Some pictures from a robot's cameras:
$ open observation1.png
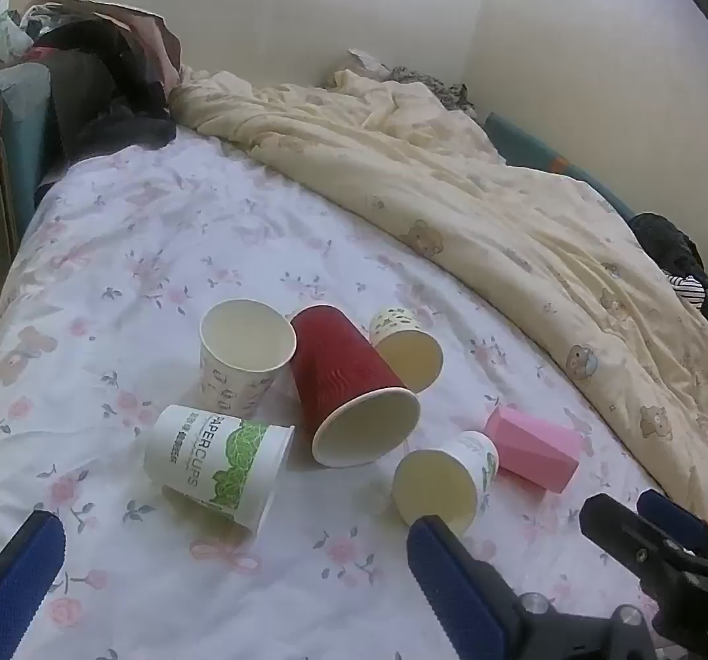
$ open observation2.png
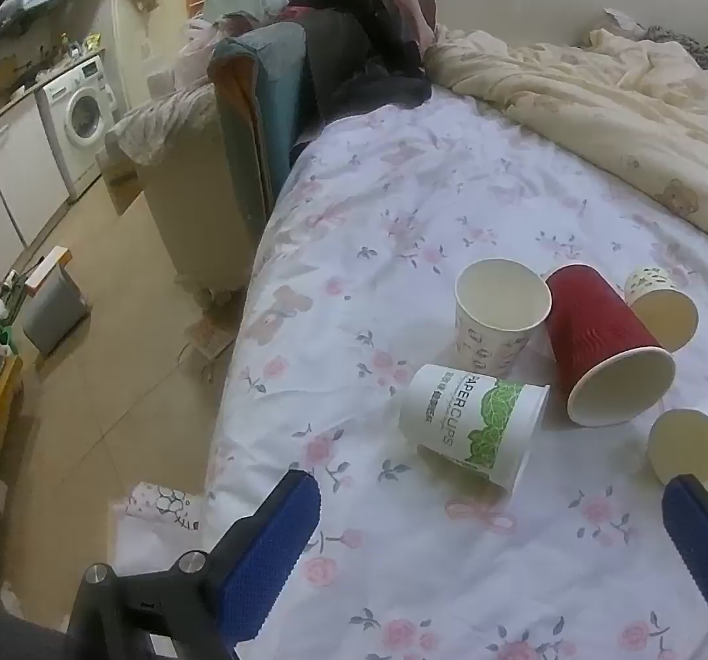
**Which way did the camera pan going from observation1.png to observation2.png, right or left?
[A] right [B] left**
[B] left

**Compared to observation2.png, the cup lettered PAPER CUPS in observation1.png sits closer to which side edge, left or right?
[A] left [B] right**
[A] left

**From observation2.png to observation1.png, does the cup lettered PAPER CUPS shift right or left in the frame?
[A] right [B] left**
[B] left

